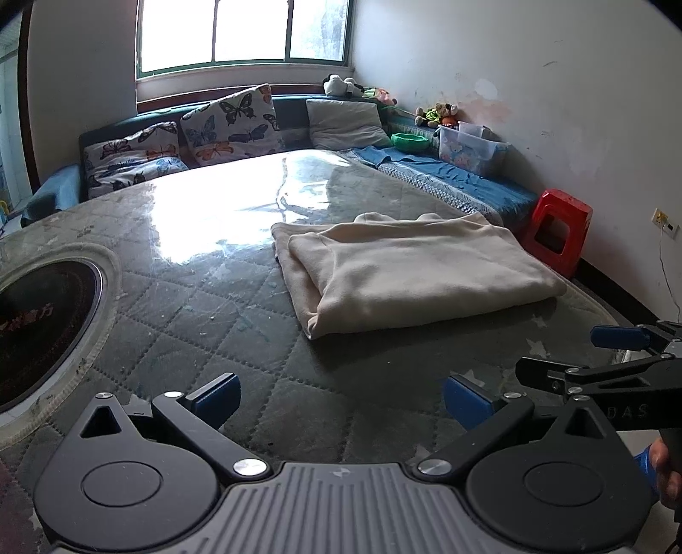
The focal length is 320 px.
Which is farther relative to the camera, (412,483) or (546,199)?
(546,199)

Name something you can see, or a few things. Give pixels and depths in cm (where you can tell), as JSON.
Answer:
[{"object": "garment", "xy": [408, 272], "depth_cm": 27.4}, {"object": "round recessed hob", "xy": [39, 328]}]

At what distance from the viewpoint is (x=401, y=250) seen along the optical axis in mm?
304

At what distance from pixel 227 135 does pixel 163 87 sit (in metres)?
1.017

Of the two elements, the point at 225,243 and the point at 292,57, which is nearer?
the point at 225,243

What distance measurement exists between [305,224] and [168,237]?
0.164 m

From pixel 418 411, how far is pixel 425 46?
273.4 centimetres

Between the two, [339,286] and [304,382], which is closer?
[304,382]

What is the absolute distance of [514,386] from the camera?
209 mm

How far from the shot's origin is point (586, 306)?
300mm

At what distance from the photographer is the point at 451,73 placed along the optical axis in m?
1.800

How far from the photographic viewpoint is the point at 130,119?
1.380m

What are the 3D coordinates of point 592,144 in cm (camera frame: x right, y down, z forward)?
(142.9, -89.8, 122.7)

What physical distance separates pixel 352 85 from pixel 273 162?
6.776ft

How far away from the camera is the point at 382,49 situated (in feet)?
7.175

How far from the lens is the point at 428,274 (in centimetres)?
27.2

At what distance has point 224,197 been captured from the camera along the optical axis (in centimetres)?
41.9

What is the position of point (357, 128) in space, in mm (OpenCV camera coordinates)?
(103, -1244, 2052)
